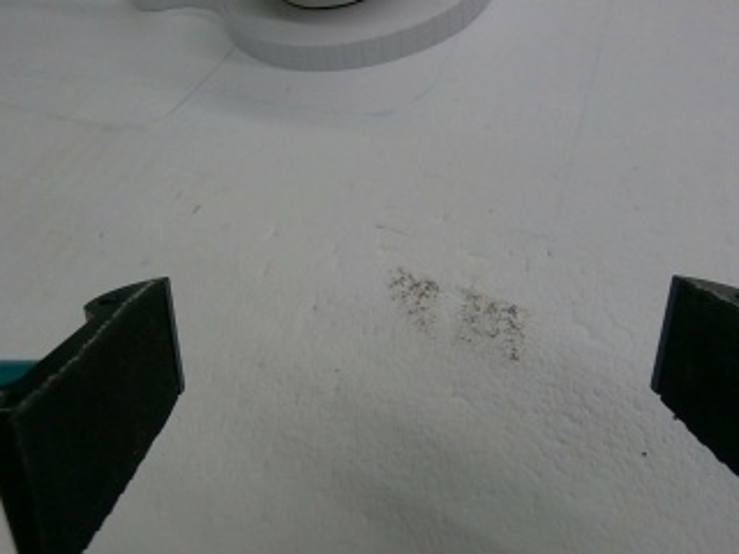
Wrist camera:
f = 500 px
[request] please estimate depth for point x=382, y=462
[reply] 5.9 inches
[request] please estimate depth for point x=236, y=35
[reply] 11.4 inches
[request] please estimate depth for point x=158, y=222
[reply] 8.7 inches
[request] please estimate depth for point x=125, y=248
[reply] 8.4 inches
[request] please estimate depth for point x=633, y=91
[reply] 8.9 inches
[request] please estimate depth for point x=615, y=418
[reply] 5.8 inches
